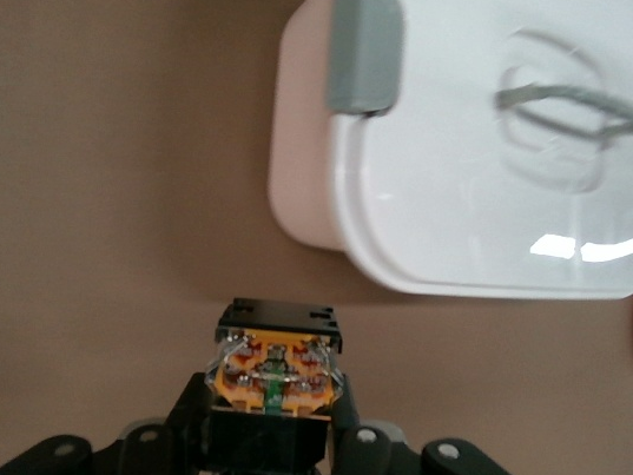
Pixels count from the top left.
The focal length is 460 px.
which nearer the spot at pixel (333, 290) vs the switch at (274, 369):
the switch at (274, 369)
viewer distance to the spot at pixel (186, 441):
12.1 centimeters
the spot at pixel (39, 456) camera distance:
10.3 centimeters
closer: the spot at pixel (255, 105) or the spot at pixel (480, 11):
the spot at pixel (480, 11)
